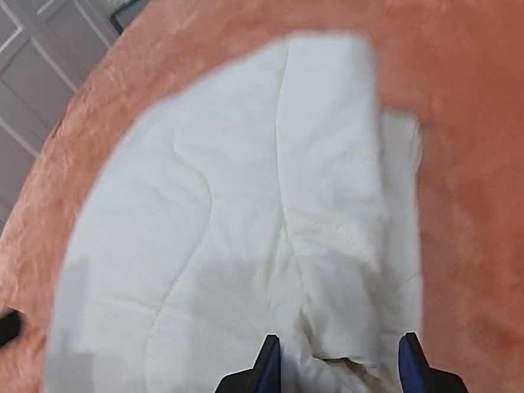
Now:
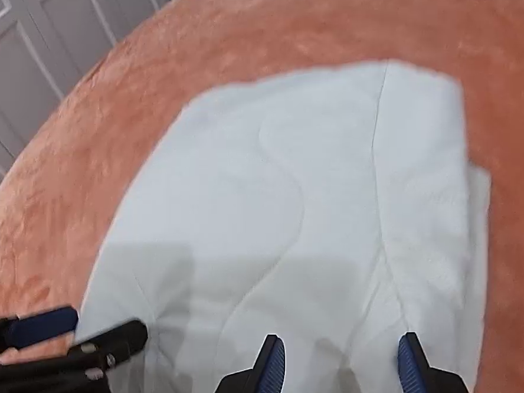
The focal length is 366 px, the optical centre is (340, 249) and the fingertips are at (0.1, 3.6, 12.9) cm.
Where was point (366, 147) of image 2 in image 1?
[268, 126]
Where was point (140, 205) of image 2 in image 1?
[80, 235]
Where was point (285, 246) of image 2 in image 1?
[194, 243]
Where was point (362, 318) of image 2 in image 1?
[268, 299]
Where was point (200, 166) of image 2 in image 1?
[122, 183]
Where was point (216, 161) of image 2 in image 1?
[134, 175]
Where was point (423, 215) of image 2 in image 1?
[325, 180]
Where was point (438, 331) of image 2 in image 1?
[344, 300]
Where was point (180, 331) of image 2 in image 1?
[113, 343]
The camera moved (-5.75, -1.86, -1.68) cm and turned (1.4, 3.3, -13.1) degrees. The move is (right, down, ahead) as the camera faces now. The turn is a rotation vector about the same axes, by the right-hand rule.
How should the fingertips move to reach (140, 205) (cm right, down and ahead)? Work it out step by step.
Same point in image 1: (80, 235)
Lens distortion: too large to triangulate
Depth by eye: about 22.1 cm
Right of the camera: about -13.6 cm
Down from the camera: about -3.0 cm
From the fingertips = (right, down, depth) - fingertips = (-13.6, -3.0, 22.1) - (0.1, 3.6, 12.9) = (-13.7, -6.6, 9.2) cm
If I closed now, would that point be between the fingertips? no
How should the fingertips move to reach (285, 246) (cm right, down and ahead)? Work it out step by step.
Same point in image 1: (194, 243)
Lens distortion: too large to triangulate
Depth by eye: about 18.0 cm
Right of the camera = (x - centre x) * depth / focal length = (285 - 340) * 18.0 / 366 = -2.7 cm
Down from the camera = (y - centre y) * depth / focal length = (246 - 249) * 18.0 / 366 = -0.1 cm
From the fingertips = (right, down, depth) - fingertips = (-2.7, -0.1, 18.0) - (0.1, 3.6, 12.9) = (-2.8, -3.7, 5.1) cm
If I closed now, would that point be between the fingertips? no
